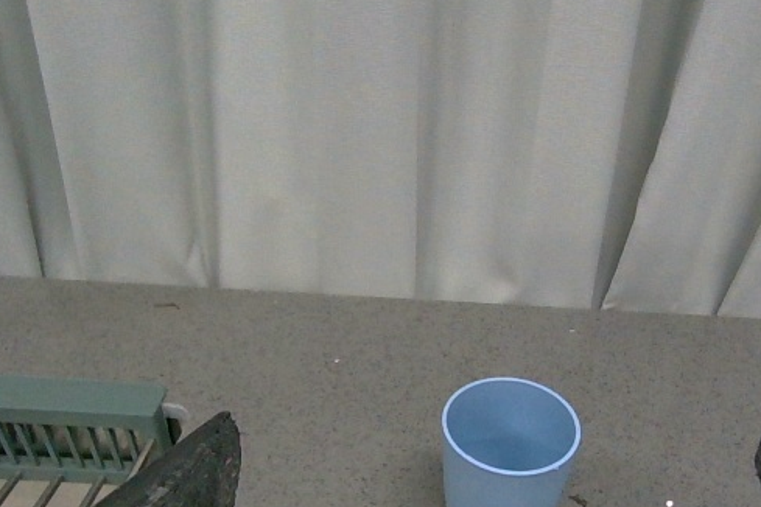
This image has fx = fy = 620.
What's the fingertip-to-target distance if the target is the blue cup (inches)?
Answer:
12.1 in
